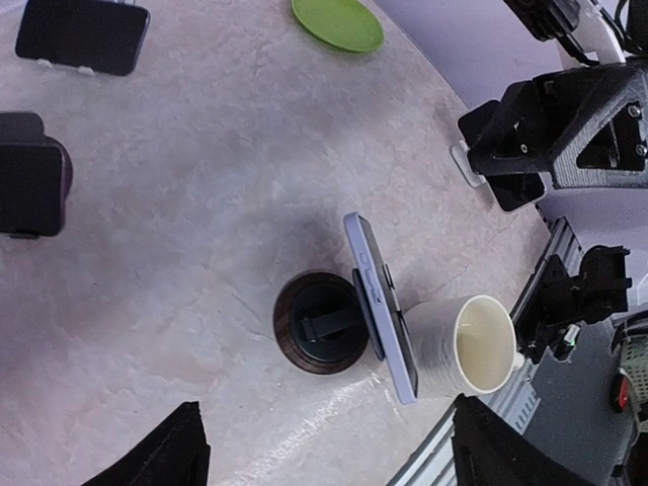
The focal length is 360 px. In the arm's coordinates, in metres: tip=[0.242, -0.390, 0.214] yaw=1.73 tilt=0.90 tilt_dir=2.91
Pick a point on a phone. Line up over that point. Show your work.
Phone: at (375, 272)
Going straight down, the gripper lands at: (222, 387)
Error right in the image ~ 0.086 m
Error up in the image ~ 0.080 m
Image right, in the arm's axes = (cos(yaw), sin(yaw)) = (cos(1.73), sin(1.73)) = (-0.159, 0.987)
Image up, in the arm's axes = (-sin(yaw), cos(yaw)) = (-0.987, -0.159)
Move = error right * image right + error up * image up = 0.086 * (-0.159, 0.987) + 0.080 * (-0.987, -0.159) = (-0.093, 0.072) m
Target = tip + move = (0.242, -0.390) + (-0.093, 0.072) = (0.149, -0.318) m
Length of the move = sqrt((-0.093)**2 + 0.072**2) = 0.118 m
Already lined up (within 0.02 m)? 0.118 >= 0.02, so no
